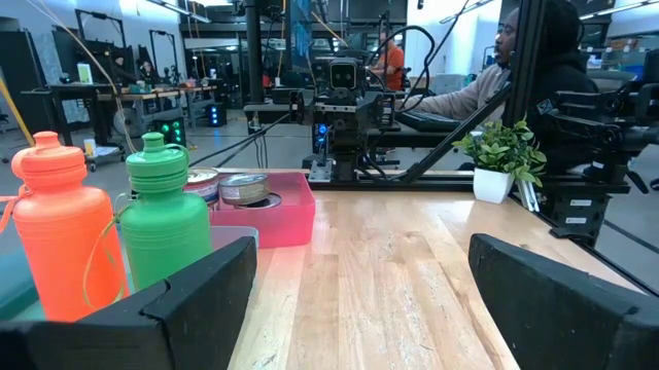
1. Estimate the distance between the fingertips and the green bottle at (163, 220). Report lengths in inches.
8.6 in
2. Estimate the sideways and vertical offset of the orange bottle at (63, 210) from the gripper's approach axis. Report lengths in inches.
Left 9.6 in and down 2.4 in
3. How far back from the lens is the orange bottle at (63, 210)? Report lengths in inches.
11.3 in
